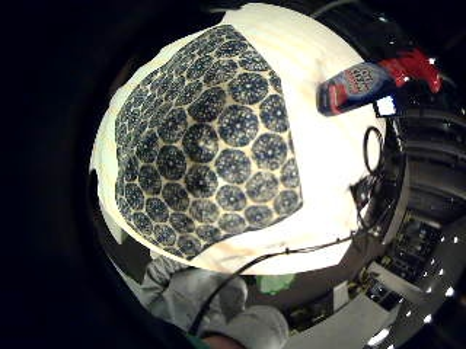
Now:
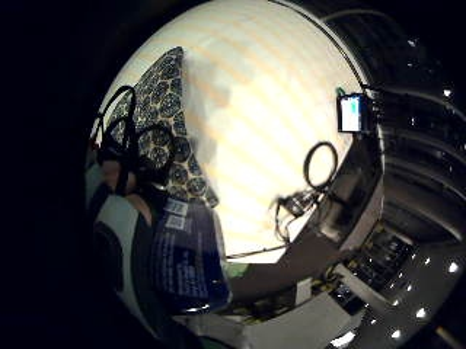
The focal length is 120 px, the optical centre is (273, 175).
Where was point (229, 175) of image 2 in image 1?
[312, 163]
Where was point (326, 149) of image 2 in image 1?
[374, 133]
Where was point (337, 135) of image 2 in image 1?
[376, 121]
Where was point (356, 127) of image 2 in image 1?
[392, 110]
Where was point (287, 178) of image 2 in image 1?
[355, 163]
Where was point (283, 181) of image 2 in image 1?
[352, 167]
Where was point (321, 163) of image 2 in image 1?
[373, 147]
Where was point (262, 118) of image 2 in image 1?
hidden
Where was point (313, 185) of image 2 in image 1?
[371, 170]
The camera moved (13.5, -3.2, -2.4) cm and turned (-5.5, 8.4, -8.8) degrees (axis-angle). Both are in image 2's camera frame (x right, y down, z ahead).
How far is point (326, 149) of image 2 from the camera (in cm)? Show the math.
Same point in image 1: (374, 133)
Lens distortion: too large to triangulate
Depth by eye ≈ 33.2 cm
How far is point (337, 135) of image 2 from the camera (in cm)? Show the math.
Same point in image 1: (376, 121)
Lens distortion: too large to triangulate
Depth by eye ≈ 33.8 cm
